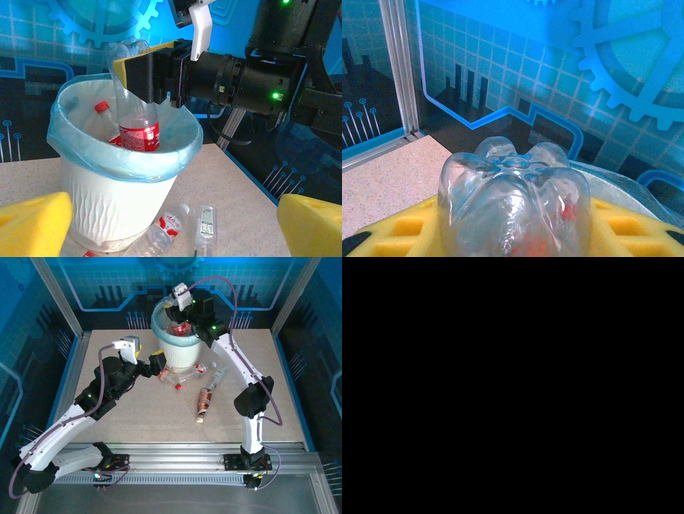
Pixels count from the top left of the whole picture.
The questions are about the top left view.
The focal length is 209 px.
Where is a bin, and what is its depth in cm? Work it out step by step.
Position in the image: (107, 203)
Endpoints: (47, 139), (168, 191)
Apparent size = sqrt((168 - 47)^2 + (191 - 139)^2) = 132 px
Actual size: about 22.8 cm
Depth = focal length * actual size / apparent size = 209 * 22.8 / 132 = 36.1 cm
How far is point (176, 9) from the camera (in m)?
0.21
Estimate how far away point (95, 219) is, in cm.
37.5
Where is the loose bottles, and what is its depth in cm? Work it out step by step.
Position in the image: (160, 234)
Endpoints: (150, 226), (170, 246)
Apparent size = sqrt((170 - 150)^2 + (246 - 226)^2) = 28 px
Actual size: about 6.1 cm
Depth = focal length * actual size / apparent size = 209 * 6.1 / 28 = 45.5 cm
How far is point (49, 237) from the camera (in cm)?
7.9
